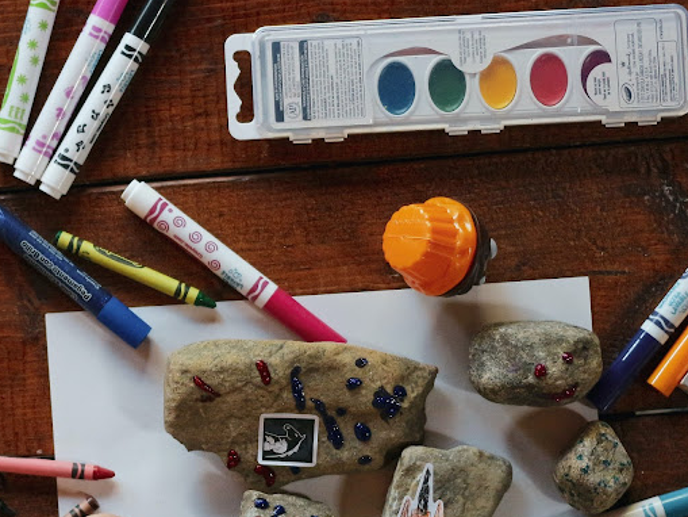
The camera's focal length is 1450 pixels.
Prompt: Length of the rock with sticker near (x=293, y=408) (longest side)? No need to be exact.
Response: 13 cm

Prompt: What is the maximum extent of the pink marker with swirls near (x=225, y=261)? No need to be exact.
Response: 13 cm

